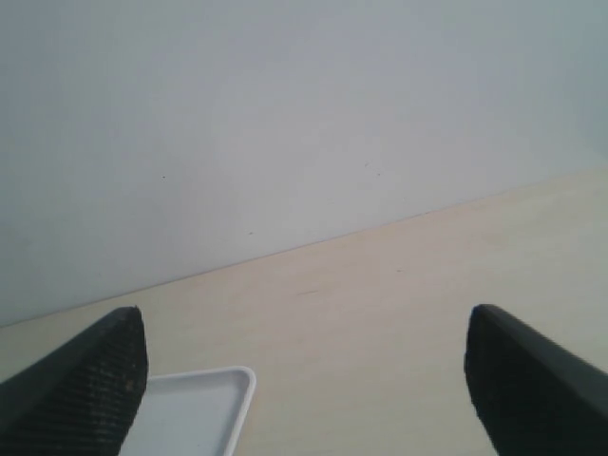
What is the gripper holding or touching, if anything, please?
Nothing that can be seen
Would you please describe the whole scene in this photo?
The photo shows a light wooden surface in front of a plain, pale grey wall. A pale, shallow tray-like object with a rounded corner is partly visible at the lower left. Two dark, blurry gripper fingers reach in from the lower left and lower right.
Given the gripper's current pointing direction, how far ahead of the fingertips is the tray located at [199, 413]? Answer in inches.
Roughly 9.9 in.
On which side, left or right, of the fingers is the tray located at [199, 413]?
Left.
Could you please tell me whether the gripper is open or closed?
The gripper is open.
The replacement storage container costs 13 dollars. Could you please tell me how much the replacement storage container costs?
The replacement storage container costs 13 dollars.
